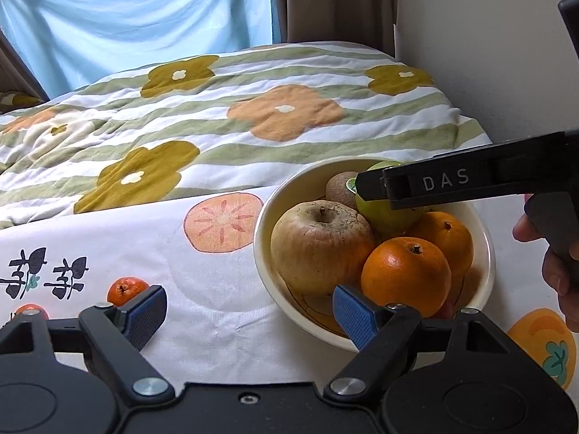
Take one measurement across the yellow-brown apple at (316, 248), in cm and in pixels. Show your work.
Actual size: about 7.2 cm
Opposite edges: (271, 257), (374, 237)
Apparent size = sqrt((374 - 271)^2 + (257 - 237)^2) = 105 px
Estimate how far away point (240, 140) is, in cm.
74.3
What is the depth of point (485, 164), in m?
0.102
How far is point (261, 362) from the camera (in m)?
0.224
